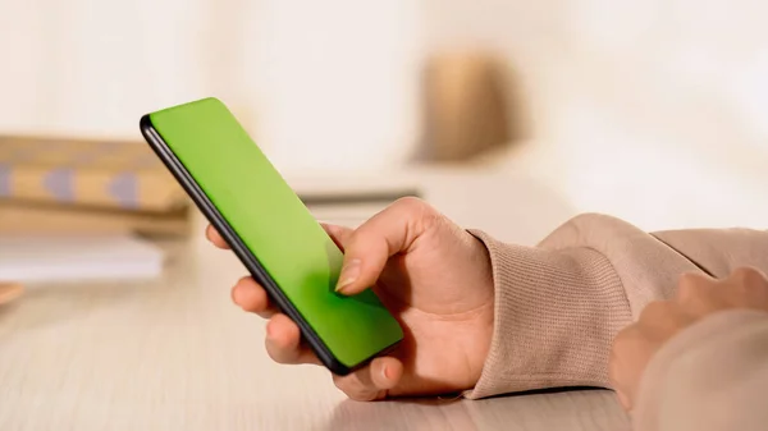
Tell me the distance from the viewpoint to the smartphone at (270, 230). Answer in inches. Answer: 28.2
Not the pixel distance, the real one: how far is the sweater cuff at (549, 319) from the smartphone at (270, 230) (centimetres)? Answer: 14.8
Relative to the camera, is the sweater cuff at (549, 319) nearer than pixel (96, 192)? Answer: Yes.
